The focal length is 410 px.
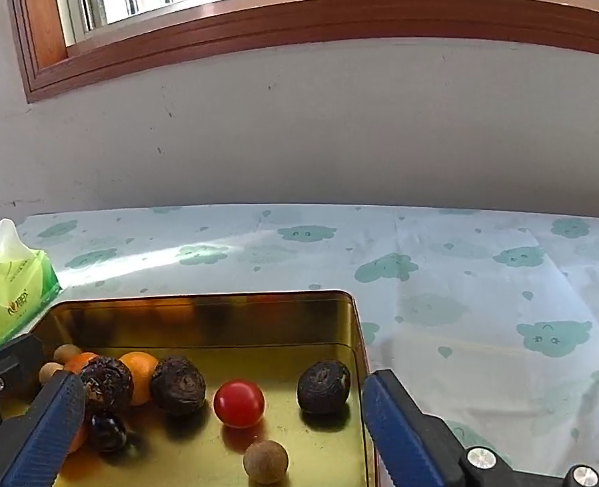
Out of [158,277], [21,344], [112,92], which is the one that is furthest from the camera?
[112,92]

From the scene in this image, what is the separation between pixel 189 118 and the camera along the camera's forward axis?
67.2 cm

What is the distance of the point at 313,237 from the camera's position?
47.1 centimetres

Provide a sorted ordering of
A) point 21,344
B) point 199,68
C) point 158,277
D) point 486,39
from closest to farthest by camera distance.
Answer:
1. point 21,344
2. point 158,277
3. point 486,39
4. point 199,68

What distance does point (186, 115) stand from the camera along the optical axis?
66.8cm

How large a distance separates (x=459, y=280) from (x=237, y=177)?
44.4 centimetres

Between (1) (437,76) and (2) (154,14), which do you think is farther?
(2) (154,14)

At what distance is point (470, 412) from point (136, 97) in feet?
2.324

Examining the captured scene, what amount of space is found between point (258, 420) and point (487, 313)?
0.695 ft

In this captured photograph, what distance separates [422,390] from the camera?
25.0 cm

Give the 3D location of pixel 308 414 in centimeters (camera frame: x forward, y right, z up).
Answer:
(24.4, 0.8, -10.7)

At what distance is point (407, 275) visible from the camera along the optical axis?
0.381 metres

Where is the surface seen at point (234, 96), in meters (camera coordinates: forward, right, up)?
(0.634, -0.100, 0.241)

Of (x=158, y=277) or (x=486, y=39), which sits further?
(x=486, y=39)

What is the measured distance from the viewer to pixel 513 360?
10.53 inches

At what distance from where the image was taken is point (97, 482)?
192 mm

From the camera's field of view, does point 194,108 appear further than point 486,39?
Yes

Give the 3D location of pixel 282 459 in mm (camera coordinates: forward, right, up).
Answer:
(195, -5, -113)

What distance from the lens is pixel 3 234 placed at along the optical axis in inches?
12.61

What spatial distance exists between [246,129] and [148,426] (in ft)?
1.711

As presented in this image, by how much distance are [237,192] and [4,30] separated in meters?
0.683

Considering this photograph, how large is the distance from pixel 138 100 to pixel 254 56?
24.1 cm

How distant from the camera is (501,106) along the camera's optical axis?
530 mm
